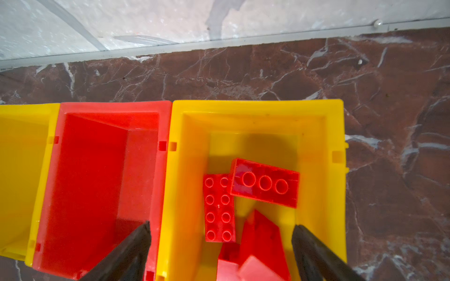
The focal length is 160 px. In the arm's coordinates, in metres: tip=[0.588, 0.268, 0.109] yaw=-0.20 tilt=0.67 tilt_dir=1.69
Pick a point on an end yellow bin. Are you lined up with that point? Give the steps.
End yellow bin: at (299, 144)
Going straight down, the gripper lands at: (233, 206)
Error right in the picture ≈ 0.069 m
Error up in the picture ≈ 0.058 m
Picture right, in the arm's axes = (cos(yaw), sin(yaw)) = (cos(-0.20), sin(-0.20)) = (0.980, -0.199)
Picture up, in the arm's axes = (-sin(yaw), cos(yaw)) = (0.199, 0.980)
Move = error right · picture right + error up · picture up = 0.069 · (0.980, -0.199) + 0.058 · (0.199, 0.980) = (0.079, 0.043) m
Goal = tip + move = (0.588, 0.268) + (0.079, 0.043) = (0.667, 0.311) m
Distance to move = √(0.079² + 0.043²) = 0.090 m
Lined up (within 0.02 m)? 0.090 ≥ 0.02, so no
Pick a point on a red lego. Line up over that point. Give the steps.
Red lego: at (263, 183)
Going straight down, the gripper lands at: (233, 206)
Error right in the picture ≈ 0.030 m
Error up in the picture ≈ 0.022 m
Picture right, in the arm's axes = (cos(yaw), sin(yaw)) = (cos(-0.20), sin(-0.20)) = (0.980, -0.199)
Picture up, in the arm's axes = (-sin(yaw), cos(yaw)) = (0.199, 0.980)
Move = error right · picture right + error up · picture up = 0.030 · (0.980, -0.199) + 0.022 · (0.199, 0.980) = (0.034, 0.016) m
Goal = tip + move = (0.588, 0.268) + (0.034, 0.016) = (0.622, 0.284) m
Distance to move = √(0.034² + 0.016²) = 0.038 m
Lined up before moving (within 0.02 m)? 0.038 ≥ 0.02, so no
